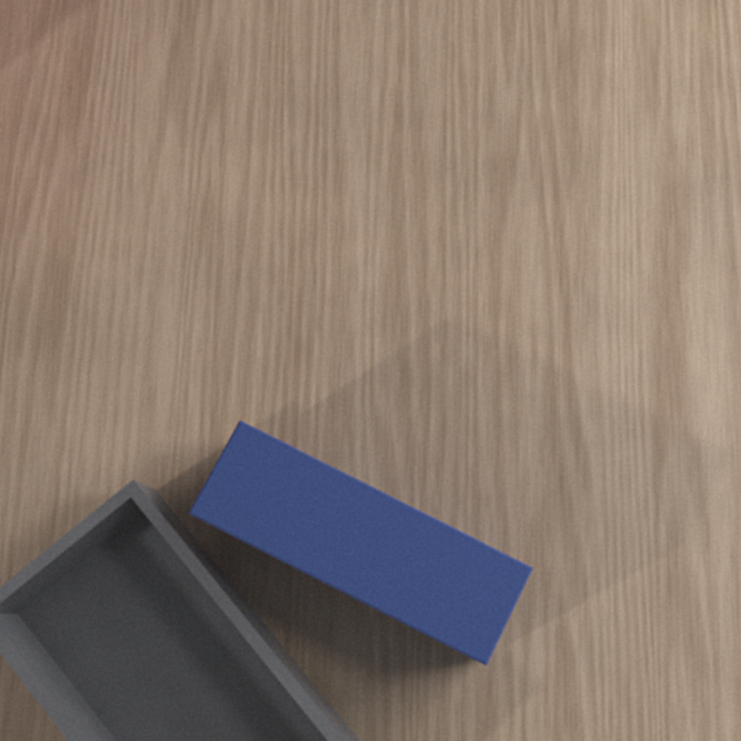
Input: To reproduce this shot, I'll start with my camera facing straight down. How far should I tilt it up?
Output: 13 degrees
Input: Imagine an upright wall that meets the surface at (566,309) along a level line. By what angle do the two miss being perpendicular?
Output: 0 degrees
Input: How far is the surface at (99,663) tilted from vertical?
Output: 90 degrees
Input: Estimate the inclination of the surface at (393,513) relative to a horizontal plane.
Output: 0 degrees
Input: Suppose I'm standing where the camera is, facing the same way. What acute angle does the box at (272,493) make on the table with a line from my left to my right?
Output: 27 degrees
